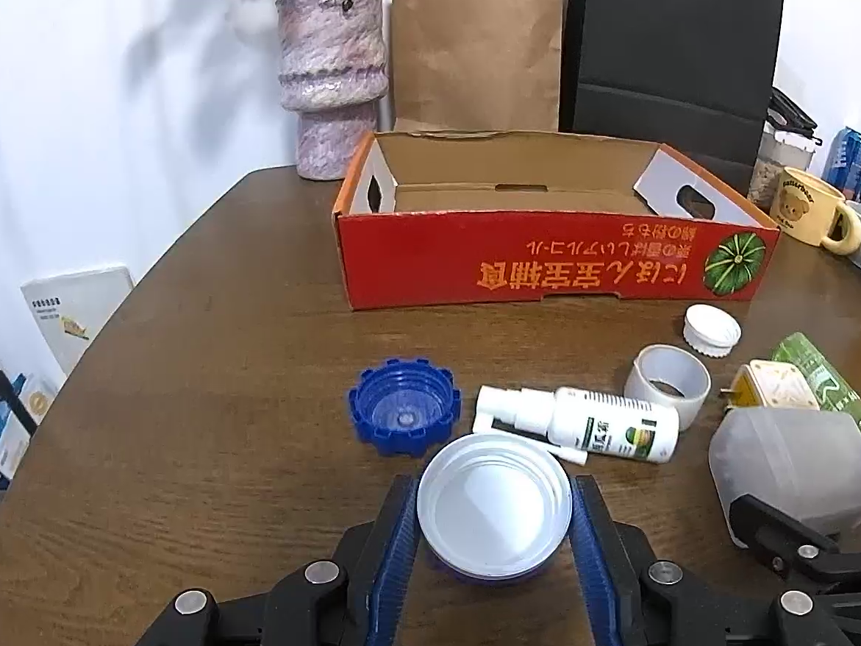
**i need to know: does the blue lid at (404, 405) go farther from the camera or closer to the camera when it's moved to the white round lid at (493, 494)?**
closer

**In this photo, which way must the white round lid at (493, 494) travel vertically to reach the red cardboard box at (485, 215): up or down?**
up

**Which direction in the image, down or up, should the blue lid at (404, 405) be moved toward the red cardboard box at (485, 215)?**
up

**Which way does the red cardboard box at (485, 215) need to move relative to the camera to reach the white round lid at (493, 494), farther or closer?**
closer

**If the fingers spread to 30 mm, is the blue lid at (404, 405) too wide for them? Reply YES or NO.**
YES

